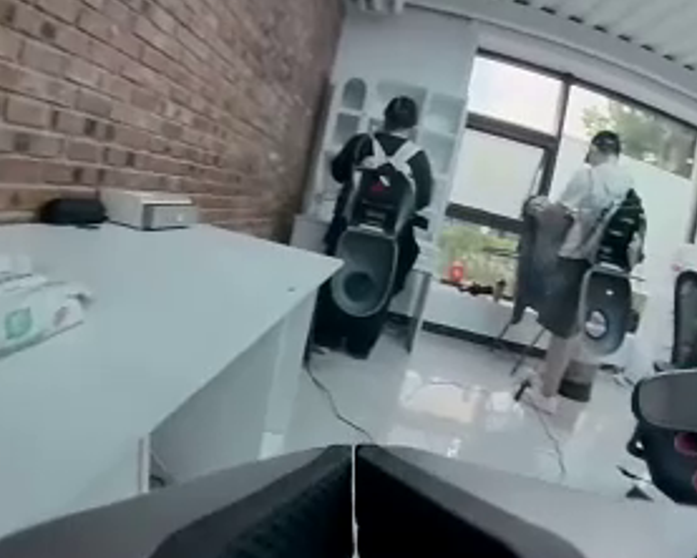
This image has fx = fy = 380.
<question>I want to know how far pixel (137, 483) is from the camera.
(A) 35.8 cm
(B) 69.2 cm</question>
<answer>(A)</answer>
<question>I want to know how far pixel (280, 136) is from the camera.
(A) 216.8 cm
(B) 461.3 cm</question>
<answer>(A)</answer>
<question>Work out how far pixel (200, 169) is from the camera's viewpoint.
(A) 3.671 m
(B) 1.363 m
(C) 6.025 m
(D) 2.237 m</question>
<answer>(B)</answer>
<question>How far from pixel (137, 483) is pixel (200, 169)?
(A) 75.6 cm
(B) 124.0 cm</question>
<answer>(B)</answer>
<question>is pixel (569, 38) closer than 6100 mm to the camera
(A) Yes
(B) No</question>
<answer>(A)</answer>
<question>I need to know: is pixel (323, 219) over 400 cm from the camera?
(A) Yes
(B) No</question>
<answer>(B)</answer>
